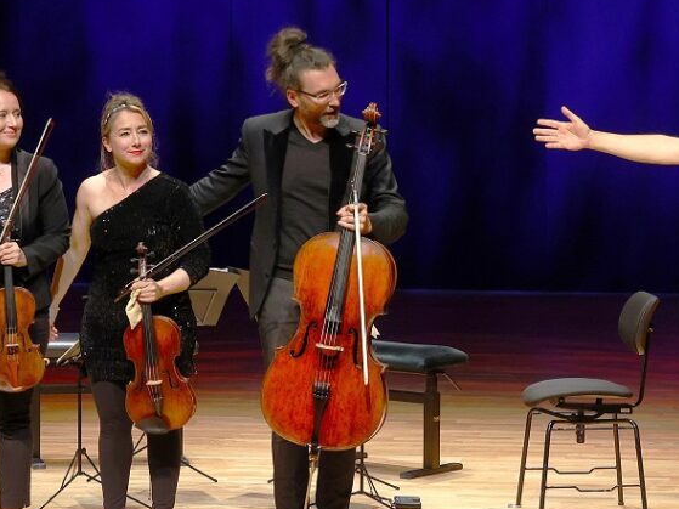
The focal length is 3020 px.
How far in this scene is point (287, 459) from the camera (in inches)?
327

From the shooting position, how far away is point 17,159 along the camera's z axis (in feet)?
28.0

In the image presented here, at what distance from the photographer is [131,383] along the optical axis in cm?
810

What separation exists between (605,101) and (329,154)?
14333mm

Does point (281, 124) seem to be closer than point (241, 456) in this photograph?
Yes

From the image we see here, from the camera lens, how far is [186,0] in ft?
76.1

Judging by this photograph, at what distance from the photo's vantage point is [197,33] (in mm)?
23213

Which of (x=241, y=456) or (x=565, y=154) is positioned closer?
(x=241, y=456)

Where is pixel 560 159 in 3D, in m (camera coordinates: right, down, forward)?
(1.67, -0.71, 22.83)

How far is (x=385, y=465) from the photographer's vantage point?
11.3 metres

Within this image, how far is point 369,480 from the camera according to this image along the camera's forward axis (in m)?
10.3

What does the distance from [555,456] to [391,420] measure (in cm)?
166

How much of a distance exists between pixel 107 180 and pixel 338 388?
1.15 metres

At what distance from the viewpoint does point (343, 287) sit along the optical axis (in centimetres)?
752

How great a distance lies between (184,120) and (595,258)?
11.0 ft

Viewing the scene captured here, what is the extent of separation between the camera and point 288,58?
8.21 meters

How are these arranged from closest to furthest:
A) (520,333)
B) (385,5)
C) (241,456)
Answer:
1. (241,456)
2. (520,333)
3. (385,5)

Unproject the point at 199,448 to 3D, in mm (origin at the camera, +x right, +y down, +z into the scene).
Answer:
(-552, 767, 11930)

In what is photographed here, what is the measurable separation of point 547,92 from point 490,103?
1.44ft

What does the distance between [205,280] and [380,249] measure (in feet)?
9.63

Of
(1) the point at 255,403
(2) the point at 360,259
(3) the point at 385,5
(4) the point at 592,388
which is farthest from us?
(3) the point at 385,5

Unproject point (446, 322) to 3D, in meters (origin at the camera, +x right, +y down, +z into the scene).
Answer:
(0.69, 0.44, 19.51)

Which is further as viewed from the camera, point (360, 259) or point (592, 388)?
point (592, 388)
